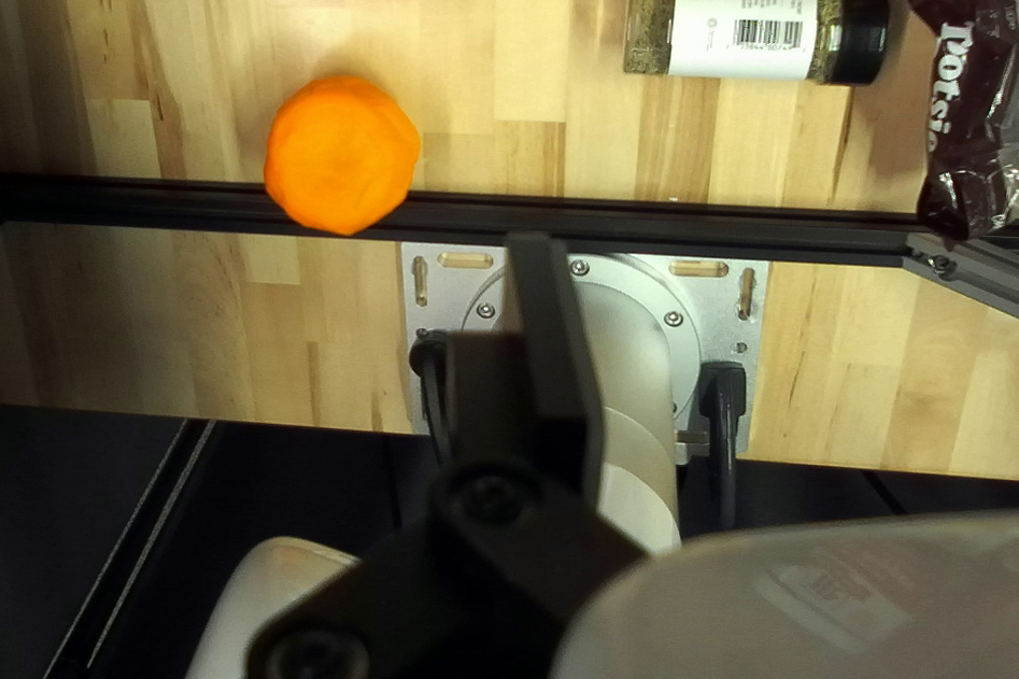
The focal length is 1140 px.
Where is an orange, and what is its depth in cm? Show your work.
Location: (344, 140)
Edge pixels: (322, 229), (361, 78)
Apparent size = sqrt((361 - 322)^2 + (229 - 78)^2) = 156 px
True size: about 7.2 cm
Distance from the camera = focal length * true size / apparent size = 1140 * 7.2 / 156 = 52.6 cm
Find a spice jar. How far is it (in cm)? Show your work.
Location: (717, 27)
Edge pixels: (626, 22), (887, 34)
Apparent size = sqrt((887 - 626)^2 + (34 - 22)^2) = 261 px
True size: about 10.6 cm
Distance from the camera = focal length * true size / apparent size = 1140 * 10.6 / 261 = 46.3 cm
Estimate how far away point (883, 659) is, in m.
0.07
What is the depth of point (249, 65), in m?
0.57
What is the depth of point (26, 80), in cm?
59.1
